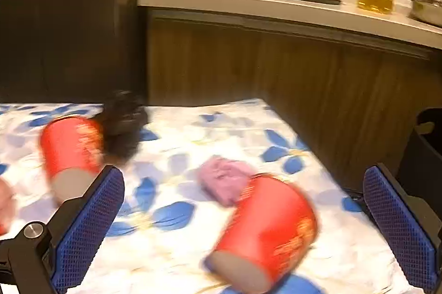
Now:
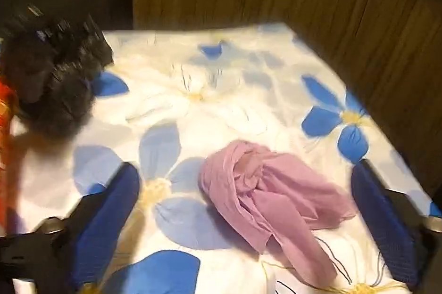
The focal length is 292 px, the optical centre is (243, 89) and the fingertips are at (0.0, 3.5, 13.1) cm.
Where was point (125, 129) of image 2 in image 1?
[158, 156]
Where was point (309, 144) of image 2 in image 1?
[263, 165]
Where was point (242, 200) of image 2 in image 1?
[216, 181]
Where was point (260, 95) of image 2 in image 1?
[236, 141]
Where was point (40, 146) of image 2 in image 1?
[112, 161]
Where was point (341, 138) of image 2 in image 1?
[286, 162]
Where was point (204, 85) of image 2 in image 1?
[202, 136]
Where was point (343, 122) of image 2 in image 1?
[289, 154]
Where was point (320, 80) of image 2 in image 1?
[278, 131]
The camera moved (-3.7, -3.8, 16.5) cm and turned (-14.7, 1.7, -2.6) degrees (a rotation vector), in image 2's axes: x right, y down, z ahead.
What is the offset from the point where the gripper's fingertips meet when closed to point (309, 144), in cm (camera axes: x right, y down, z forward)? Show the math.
In image 1: (263, 165)
Lens distortion: small
Without the rotation = (263, 165) rotated by (14.7, -1.7, 2.6) degrees = (252, 89)
Disparity in x = 252 - 309 = -57 px
Pixels from centre = 252 - 243 = 9 px
Depth = (focal length · move right - pixels from centre · move ahead) / disparity = (292 · (-3.7) - 9 · 16.5) / (-57) = (-1080.4 - 148.5) / (-57) = -1228.9 / (-57) = 21.6 cm
Right of the camera ≈ 5.0 cm
Down from the camera ≈ 4.2 cm
Offset = (right, down, depth) - fingertips = (5.0, 4.2, 21.6) - (0.0, 3.5, 13.1) = (5.0, 0.7, 8.5) cm
Between the fingers? no
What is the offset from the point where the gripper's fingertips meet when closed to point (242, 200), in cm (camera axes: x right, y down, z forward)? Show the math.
In image 1: (216, 181)
Lens distortion: small
Without the rotation = (216, 181) rotated by (14.7, -1.7, 2.6) degrees = (206, 102)
Disparity in y = 102 - 200 = -98 px
Pixels from centre = 102 - 89 = 13 px
Depth = (focal length · move down - pixels from centre · move ahead) / disparity = (292 · (-3.8) - 13 · 16.5) / (-98) = (-1109.6 - 214.5) / (-98) = -1324.1 / (-98) = 13.5 cm
Right of the camera ≈ 0.0 cm
Down from the camera ≈ 5.4 cm
Offset = (right, down, depth) - fingertips = (0.0, 5.4, 13.5) - (0.0, 3.5, 13.1) = (0.0, 1.9, 0.4) cm
Between the fingers? no
